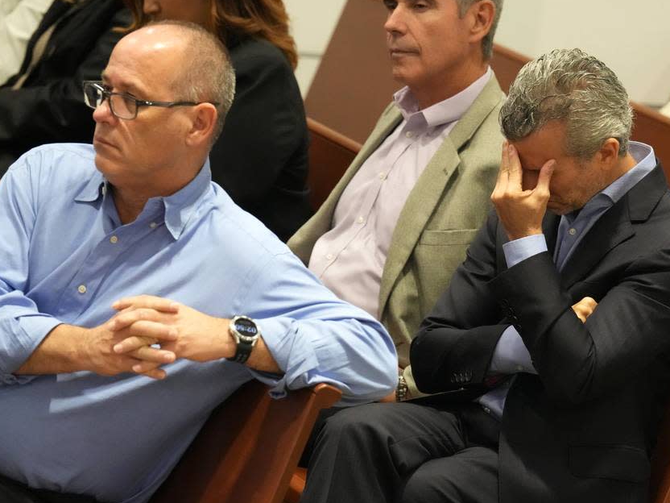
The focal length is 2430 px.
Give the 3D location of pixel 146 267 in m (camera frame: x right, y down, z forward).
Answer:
(-0.31, 0.03, 3.95)

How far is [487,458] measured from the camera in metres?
4.31

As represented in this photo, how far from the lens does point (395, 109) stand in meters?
5.73

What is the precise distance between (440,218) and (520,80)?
88 cm

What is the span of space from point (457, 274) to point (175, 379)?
41.3 inches

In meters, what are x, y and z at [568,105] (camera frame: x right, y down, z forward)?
(0.40, -0.25, 4.12)

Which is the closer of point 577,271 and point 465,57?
point 577,271

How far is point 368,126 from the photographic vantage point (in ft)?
25.7

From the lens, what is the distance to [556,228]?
4.45 m

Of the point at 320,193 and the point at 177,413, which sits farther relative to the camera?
the point at 320,193

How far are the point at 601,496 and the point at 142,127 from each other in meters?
0.98

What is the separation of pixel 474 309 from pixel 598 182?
44 cm

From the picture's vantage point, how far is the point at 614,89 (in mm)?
4198

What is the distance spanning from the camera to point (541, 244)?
13.6ft

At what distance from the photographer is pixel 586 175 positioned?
13.8ft

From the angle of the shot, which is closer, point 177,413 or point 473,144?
point 177,413

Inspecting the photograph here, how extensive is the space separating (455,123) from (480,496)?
4.37 feet

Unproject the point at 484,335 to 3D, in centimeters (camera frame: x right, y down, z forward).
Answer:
(27, 15, 435)

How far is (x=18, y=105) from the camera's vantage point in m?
6.50

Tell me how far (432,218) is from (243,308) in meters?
1.26

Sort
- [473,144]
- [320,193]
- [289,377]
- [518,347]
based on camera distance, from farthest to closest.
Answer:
[320,193] → [473,144] → [518,347] → [289,377]

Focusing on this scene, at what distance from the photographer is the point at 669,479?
13.4ft

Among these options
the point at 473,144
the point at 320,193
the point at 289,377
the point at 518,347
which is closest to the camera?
the point at 289,377
